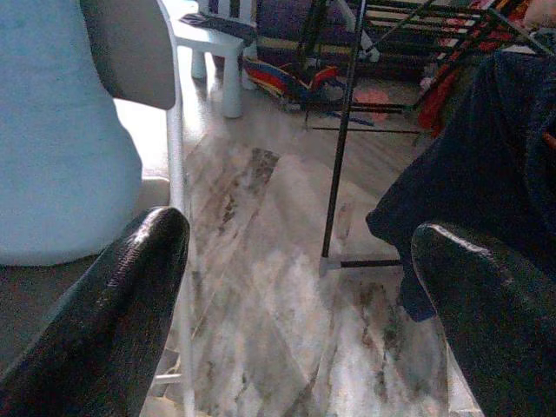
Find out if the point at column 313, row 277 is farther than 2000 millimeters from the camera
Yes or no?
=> no
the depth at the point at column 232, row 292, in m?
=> Its depth is about 0.918 meters.
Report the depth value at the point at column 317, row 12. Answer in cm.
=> It's 101.3 centimeters away.
